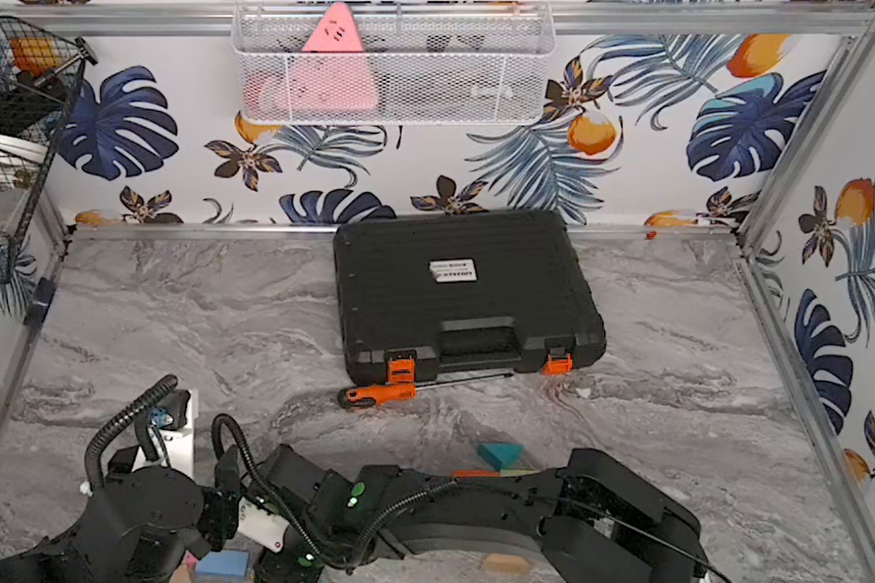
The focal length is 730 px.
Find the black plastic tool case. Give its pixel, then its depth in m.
(428, 292), 1.085 m
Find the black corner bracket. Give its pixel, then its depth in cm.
(47, 287), 116.3 cm
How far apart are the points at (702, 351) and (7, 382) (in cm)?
105.3
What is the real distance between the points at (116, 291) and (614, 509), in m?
0.864
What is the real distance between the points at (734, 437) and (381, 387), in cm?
48.9
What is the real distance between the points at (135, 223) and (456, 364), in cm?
64.0
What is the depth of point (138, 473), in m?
0.505
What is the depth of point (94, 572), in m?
0.479
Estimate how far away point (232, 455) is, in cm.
66.1
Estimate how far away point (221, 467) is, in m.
0.621
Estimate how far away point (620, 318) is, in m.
1.127
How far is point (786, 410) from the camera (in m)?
1.026
